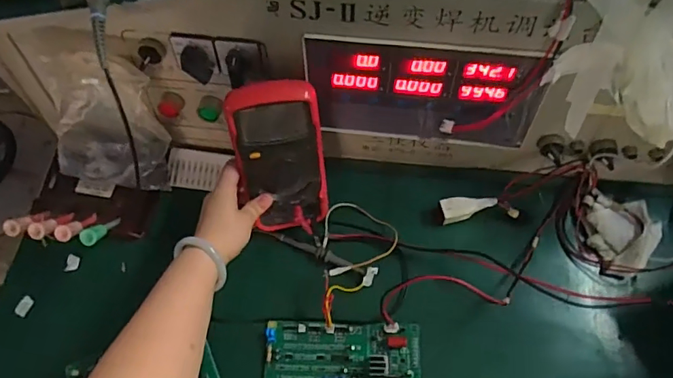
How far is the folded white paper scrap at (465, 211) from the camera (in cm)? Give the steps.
Endpoints: (442, 212), (498, 201)
Physical size ≈ 7.2 cm
Size in the image = √((498 − 442)² + (212 − 201)²) = 57 px
Focal length ≈ 490 px
Distance from the camera = focal length × physical size / size in the image = 490 × 7.2 / 57 = 61.9 cm
